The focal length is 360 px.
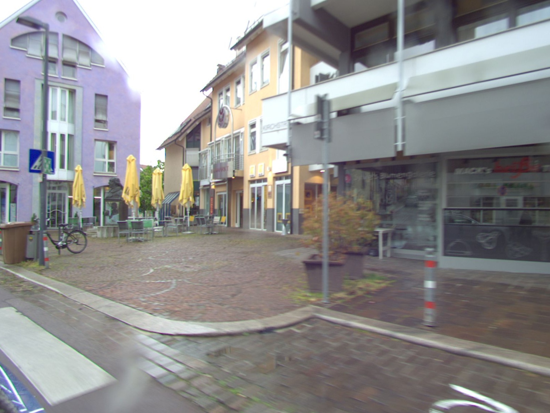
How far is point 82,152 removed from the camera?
22.8m

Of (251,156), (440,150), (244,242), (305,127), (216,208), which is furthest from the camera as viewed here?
(216,208)

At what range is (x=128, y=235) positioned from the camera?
1483cm

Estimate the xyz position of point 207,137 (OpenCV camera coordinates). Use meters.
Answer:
(-5.76, -5.71, 30.77)

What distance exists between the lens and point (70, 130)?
2268 cm

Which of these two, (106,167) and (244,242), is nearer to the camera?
(244,242)

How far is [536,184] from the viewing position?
28.8 feet

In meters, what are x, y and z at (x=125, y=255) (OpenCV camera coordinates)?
(-4.46, 1.42, 10.92)

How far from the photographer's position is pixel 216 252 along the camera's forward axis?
11.0 metres

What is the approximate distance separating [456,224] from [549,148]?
2.33m

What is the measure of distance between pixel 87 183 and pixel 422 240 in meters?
21.0

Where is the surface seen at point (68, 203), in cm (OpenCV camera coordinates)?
(-1319, -17, 2343)

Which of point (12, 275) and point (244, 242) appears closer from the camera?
point (12, 275)

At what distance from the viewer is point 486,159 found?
9340 mm

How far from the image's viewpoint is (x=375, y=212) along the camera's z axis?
6.69 m

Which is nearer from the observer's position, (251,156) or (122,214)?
(122,214)

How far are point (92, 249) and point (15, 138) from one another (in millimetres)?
13927

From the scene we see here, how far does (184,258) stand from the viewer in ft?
32.4

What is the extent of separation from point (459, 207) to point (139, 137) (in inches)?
863

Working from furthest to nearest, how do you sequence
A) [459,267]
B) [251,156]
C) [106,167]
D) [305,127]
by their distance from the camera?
[106,167], [251,156], [305,127], [459,267]

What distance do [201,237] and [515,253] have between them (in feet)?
42.3

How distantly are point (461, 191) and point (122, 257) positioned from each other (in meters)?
9.58

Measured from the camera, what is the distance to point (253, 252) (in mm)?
10893
